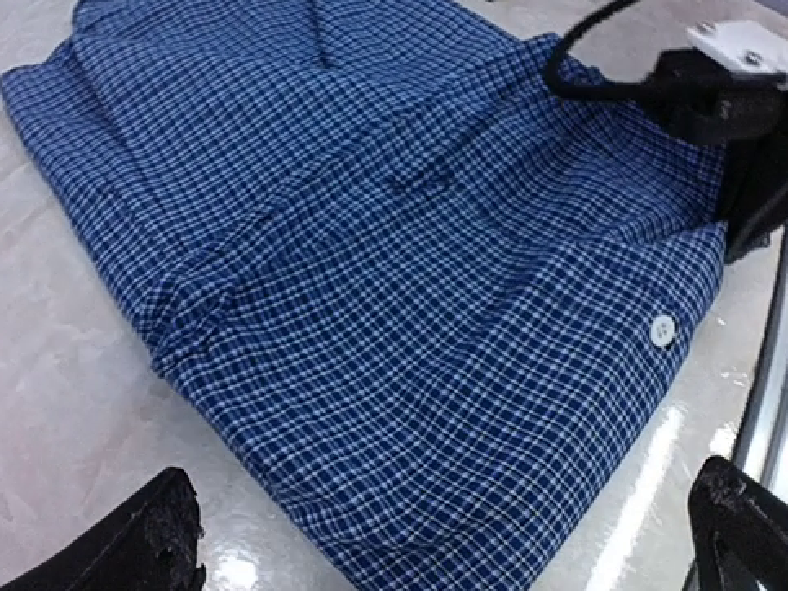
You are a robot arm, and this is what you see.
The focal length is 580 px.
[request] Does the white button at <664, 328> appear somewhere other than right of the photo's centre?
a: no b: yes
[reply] a
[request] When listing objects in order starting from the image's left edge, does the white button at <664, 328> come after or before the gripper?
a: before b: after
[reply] b
